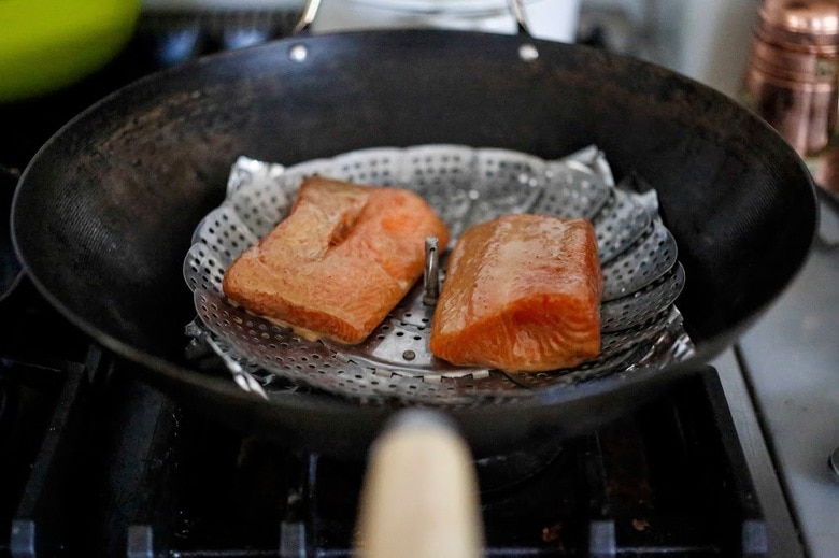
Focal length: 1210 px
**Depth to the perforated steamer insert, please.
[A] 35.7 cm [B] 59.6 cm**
B

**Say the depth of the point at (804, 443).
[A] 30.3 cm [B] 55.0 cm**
B

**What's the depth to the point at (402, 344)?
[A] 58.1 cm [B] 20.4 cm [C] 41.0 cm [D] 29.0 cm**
A

